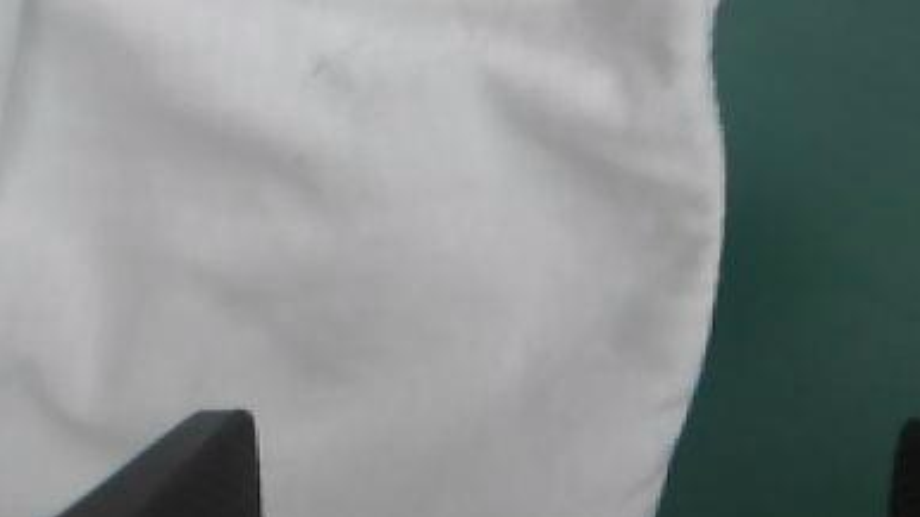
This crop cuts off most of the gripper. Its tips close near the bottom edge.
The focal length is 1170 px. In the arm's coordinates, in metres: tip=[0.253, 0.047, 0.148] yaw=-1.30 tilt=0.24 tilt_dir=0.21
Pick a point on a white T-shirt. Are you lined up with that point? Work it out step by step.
White T-shirt: pixel (260, 17)
Going straight down, the gripper lands at: (563, 334)
Gap right in the picture ≈ -0.047 m
Gap up in the picture ≈ 0.050 m
Picture right, in the arm's axes = (cos(yaw), sin(yaw)) = (cos(-1.30), sin(-1.30)) = (0.267, -0.964)
Picture up, in the arm's axes = (-sin(yaw), cos(yaw)) = (0.964, 0.267)
Move = gap right × picture right + gap up × picture up = -0.047 × (0.267, -0.964) + 0.050 × (0.964, 0.267) = (0.036, 0.059) m
New position = tip + move = (0.253, 0.047) + (0.036, 0.059) = (0.289, 0.106) m
Length of the move = √(0.036² + 0.059²) = 0.069 m
Lined up (within 0.02 m)? 0.069 ≥ 0.02, so no
